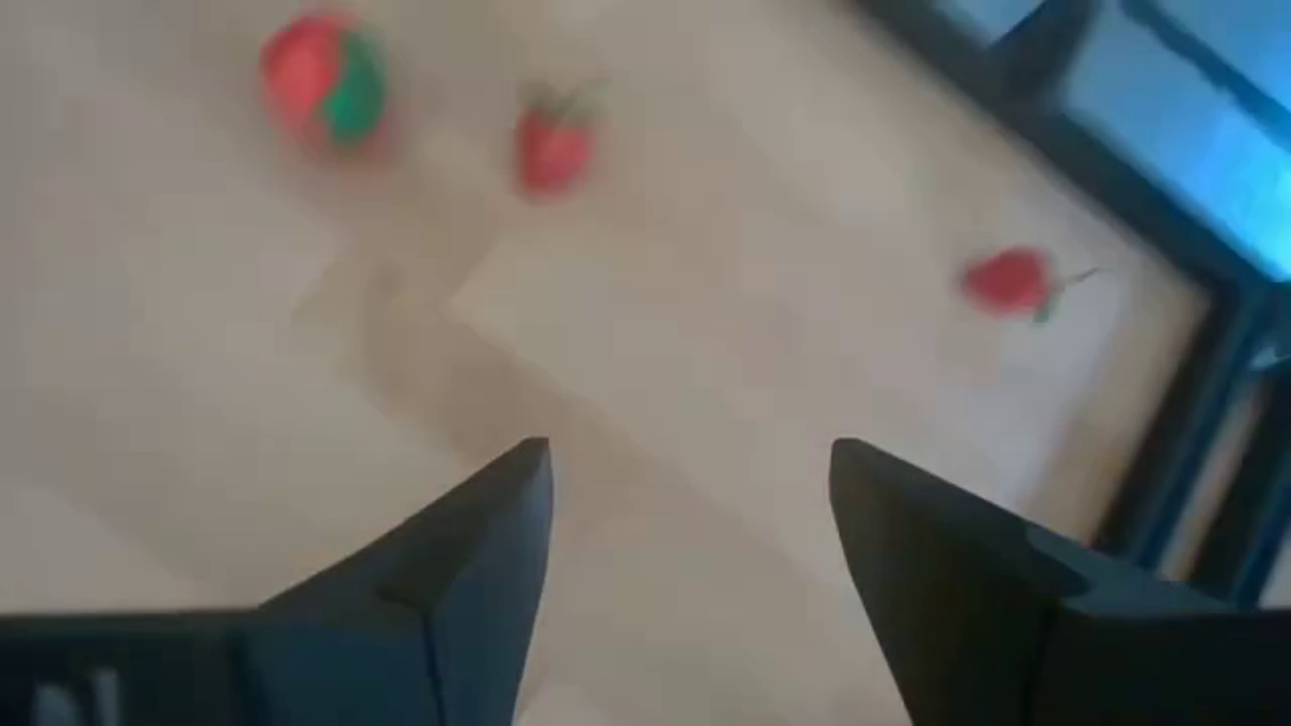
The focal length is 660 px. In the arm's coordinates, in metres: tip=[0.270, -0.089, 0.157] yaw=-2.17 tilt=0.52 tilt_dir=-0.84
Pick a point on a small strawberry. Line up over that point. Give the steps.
Small strawberry: at (1011, 283)
Going straight down, the gripper lands at: (613, 466)
Error right in the picture ≈ 0.193 m
Error up in the picture ≈ 0.088 m
Picture right, in the arm's axes = (cos(yaw), sin(yaw)) = (cos(-2.17), sin(-2.17)) = (-0.564, -0.826)
Picture up, in the arm's axes = (-sin(yaw), cos(yaw)) = (0.826, -0.564)
Move = error right × picture right + error up × picture up = 0.193 × (-0.564, -0.826) + 0.088 × (0.826, -0.564) = (-0.036, -0.209) m
New position = tip + move = (0.270, -0.089) + (-0.036, -0.209) = (0.234, -0.298) m
Distance to move = √((-0.036)² + (-0.209)²) = 0.212 m
Already lined up (within 0.02 m)? 0.212 ≥ 0.02, so no
